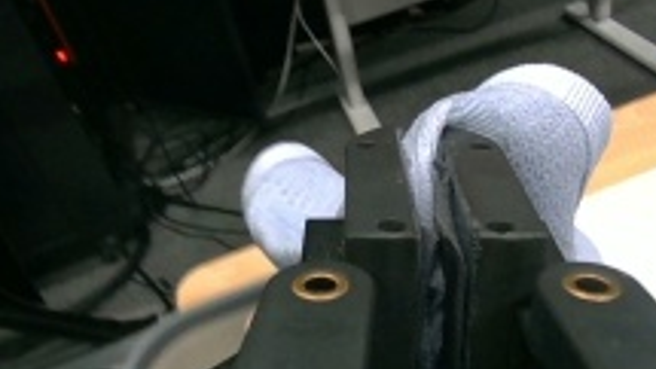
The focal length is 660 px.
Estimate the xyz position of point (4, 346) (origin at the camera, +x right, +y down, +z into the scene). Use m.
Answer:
(-0.675, 0.340, 1.417)

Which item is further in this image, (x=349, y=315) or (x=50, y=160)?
(x=50, y=160)

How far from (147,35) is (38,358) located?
2.681 ft

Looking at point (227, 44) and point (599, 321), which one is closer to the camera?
point (599, 321)

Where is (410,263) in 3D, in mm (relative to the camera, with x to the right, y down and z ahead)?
(11, 10, 84)

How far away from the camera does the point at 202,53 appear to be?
1654 millimetres

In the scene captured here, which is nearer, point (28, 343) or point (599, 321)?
point (599, 321)

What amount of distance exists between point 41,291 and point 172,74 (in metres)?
0.63

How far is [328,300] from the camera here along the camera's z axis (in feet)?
0.24

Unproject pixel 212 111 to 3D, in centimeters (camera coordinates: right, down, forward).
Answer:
(-30.3, -19.2, 178.1)

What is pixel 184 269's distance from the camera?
59.99 inches

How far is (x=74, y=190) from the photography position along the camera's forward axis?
1450mm

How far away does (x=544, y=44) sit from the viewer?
190.3 centimetres

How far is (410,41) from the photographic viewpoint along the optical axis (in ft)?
6.89

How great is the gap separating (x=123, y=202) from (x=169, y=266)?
17.9 cm

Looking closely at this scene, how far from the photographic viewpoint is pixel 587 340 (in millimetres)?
64

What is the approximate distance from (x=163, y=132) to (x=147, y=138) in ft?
0.16

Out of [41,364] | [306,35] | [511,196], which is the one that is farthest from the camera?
[306,35]

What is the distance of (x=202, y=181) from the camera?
1790 millimetres

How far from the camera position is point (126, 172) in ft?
5.60

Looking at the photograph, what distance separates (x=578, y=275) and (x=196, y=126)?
1889 millimetres

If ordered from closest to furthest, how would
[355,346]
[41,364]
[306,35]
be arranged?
[355,346], [41,364], [306,35]
